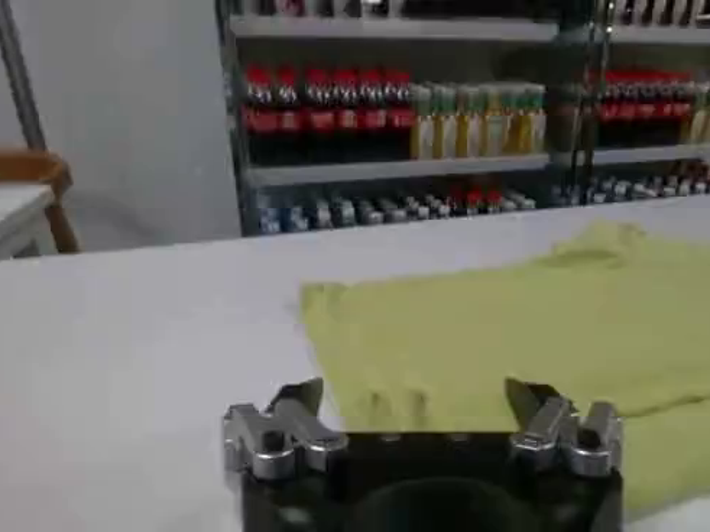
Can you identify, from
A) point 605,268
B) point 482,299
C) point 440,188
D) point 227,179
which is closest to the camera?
point 482,299

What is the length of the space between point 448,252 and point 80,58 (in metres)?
1.586

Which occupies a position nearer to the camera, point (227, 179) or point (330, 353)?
point (330, 353)

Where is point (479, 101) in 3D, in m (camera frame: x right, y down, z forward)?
(0.354, -0.465, 1.335)

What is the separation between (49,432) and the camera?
0.279 metres

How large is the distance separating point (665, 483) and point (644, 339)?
147 mm

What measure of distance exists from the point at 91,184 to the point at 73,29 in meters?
0.485

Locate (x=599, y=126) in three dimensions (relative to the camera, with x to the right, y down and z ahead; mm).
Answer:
(771, -440, 1455)

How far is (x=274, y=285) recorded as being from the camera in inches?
17.77

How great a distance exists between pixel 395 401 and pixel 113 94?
1702 mm

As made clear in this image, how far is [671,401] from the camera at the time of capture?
27.4cm

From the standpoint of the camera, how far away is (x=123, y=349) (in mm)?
359

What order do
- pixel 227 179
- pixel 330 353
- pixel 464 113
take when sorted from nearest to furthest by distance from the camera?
pixel 330 353
pixel 464 113
pixel 227 179

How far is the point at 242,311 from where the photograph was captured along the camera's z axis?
408 millimetres

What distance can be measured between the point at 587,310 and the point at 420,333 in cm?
14.8

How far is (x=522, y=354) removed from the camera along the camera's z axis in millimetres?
330

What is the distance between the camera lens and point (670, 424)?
0.256 m

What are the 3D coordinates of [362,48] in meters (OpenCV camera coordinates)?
(0.025, -0.693, 1.528)

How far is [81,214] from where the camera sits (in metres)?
1.746

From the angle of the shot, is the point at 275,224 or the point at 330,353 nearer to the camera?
the point at 330,353

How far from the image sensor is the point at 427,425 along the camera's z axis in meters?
0.268

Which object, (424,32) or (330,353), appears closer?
(330,353)

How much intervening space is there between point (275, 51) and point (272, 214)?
507 millimetres
